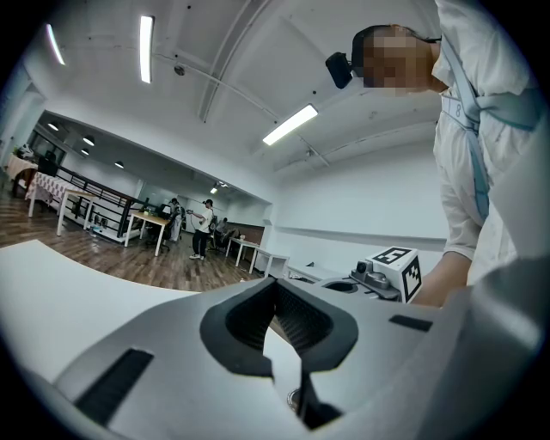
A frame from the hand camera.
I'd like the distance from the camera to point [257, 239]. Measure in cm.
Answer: Its depth is about 448.6 centimeters.
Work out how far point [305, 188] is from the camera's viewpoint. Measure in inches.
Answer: Its depth is about 131.9 inches.
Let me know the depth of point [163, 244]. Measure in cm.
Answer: It's 288.9 centimeters away.
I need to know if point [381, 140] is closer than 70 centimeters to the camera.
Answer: no
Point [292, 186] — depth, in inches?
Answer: Depth: 148.5 inches.
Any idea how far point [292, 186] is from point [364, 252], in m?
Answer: Roughly 2.582 meters in a straight line.
